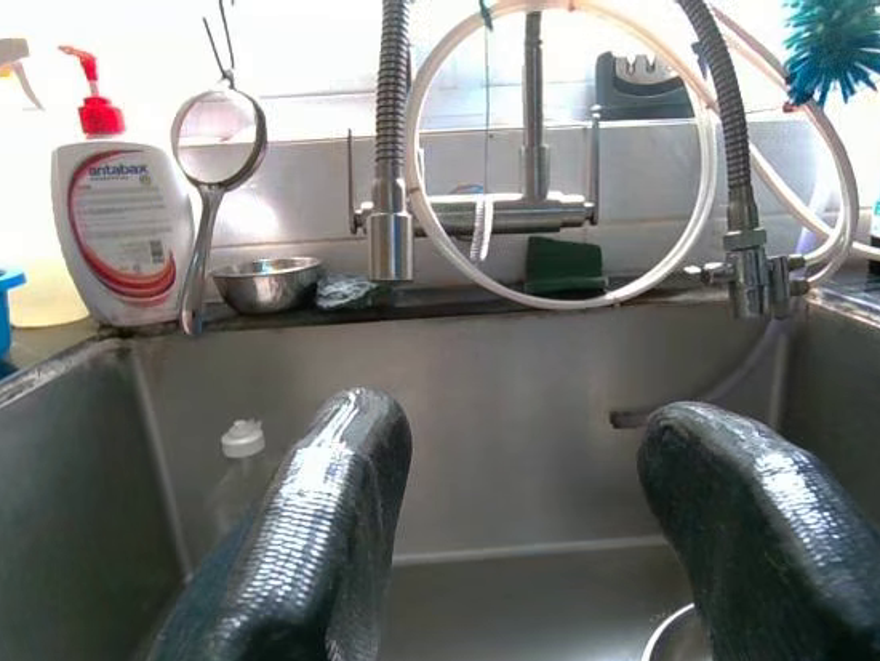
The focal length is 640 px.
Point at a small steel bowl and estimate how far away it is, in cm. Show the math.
Pixel: (268, 282)
Opposite edges: (219, 291), (318, 282)
Span in pixels = sqrt((318 - 219)^2 + (291 - 282)^2) = 99 px
Real span: about 7.2 cm
Distance from the camera = focal length * real span / span in pixels = 640 * 7.2 / 99 = 46.5 cm
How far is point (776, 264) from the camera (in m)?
0.384
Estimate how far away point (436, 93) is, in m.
0.494
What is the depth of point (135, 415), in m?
0.480
